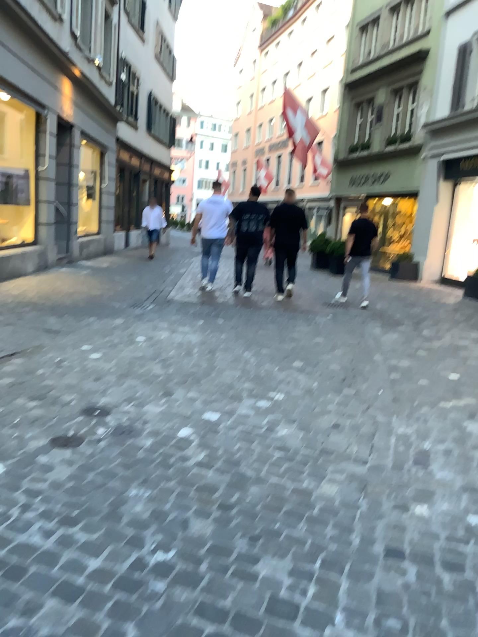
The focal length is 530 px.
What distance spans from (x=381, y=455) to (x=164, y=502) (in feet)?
4.29

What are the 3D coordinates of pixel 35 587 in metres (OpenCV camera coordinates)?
(-0.65, 0.88, 1.69)

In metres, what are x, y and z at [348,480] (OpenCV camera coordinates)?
(0.55, 0.84, 2.64)

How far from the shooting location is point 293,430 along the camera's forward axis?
3221mm

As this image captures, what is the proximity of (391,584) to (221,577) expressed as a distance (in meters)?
0.60

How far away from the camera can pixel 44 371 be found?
392 centimetres

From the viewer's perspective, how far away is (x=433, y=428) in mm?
3424

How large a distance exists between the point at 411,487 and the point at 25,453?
74.4 inches

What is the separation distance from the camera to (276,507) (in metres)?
2.32

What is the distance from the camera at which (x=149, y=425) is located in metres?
3.06

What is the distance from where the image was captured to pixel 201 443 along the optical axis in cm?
290

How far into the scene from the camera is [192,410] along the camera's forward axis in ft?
11.1

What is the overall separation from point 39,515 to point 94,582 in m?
0.47

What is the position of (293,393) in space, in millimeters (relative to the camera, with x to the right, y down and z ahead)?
(414, 607, 3949)

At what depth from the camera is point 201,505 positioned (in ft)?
7.46

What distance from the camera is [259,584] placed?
1794 mm

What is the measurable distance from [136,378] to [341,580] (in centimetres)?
238
